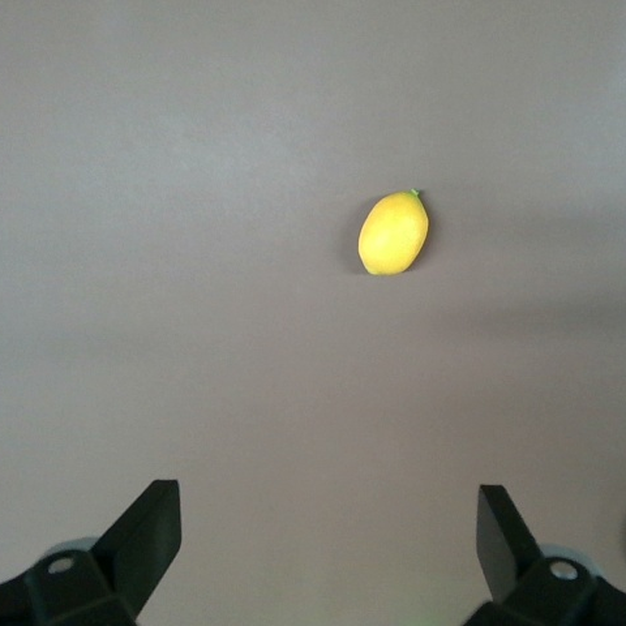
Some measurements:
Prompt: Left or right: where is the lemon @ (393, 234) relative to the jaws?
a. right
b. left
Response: a

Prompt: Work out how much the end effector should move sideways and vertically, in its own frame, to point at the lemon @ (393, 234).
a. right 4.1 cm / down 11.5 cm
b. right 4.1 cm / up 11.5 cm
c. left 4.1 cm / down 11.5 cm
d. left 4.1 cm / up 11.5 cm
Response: b

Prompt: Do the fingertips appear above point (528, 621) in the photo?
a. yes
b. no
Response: a

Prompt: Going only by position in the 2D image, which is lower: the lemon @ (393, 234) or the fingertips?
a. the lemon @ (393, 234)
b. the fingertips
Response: b

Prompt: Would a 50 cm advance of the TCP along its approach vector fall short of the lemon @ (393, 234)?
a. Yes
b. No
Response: b

